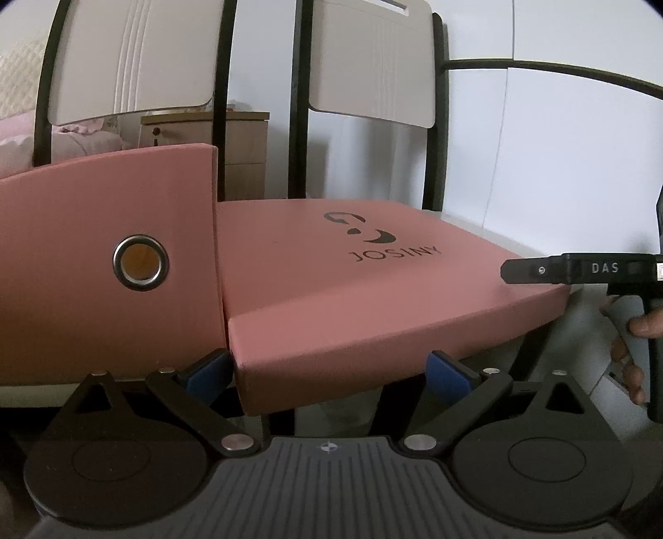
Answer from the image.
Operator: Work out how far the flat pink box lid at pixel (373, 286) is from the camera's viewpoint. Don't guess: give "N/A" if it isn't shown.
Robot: around 7.5 inches
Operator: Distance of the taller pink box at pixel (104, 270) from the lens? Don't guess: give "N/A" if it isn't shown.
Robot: around 4.4 inches
